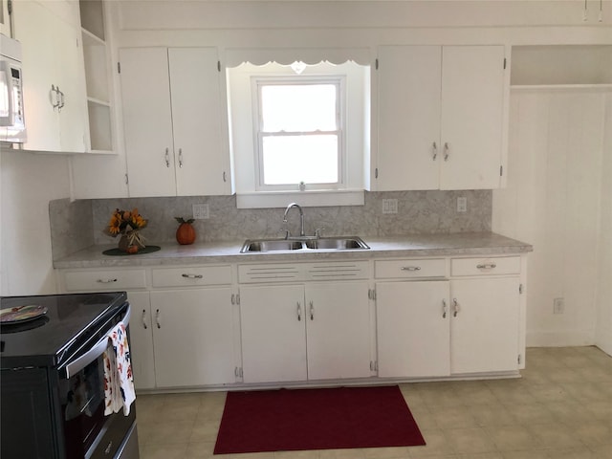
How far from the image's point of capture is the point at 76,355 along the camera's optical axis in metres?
1.67

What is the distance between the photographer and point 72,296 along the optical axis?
87.4 inches

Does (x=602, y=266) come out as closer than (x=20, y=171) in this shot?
No

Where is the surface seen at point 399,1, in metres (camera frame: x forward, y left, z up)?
(3.17, -0.60, 1.47)

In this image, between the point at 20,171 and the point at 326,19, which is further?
the point at 326,19

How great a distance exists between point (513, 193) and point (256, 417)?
244 cm

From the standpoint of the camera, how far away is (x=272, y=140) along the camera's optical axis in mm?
3664

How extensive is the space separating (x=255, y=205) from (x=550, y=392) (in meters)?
2.32

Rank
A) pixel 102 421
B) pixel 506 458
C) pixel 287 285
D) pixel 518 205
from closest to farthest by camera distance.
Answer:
1. pixel 102 421
2. pixel 506 458
3. pixel 287 285
4. pixel 518 205

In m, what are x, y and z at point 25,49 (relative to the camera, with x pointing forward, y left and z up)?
(2.11, 1.21, 0.77)

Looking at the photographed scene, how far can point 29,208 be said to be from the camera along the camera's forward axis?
271 cm

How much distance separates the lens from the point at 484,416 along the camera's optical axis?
2828 millimetres

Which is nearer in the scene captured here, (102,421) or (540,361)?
(102,421)

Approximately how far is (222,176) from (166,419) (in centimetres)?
154

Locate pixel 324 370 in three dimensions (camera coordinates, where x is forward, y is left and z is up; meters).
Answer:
(3.16, -0.12, -0.91)

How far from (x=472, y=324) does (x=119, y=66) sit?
2.81 metres

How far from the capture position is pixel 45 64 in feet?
7.54

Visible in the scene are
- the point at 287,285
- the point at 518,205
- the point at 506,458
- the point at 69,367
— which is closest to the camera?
the point at 69,367

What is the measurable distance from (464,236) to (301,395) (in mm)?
1590

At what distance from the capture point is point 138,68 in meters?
3.14

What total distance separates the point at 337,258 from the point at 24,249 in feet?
5.80

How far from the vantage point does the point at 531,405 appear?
2930 mm

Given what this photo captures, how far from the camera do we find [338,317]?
3.13 metres
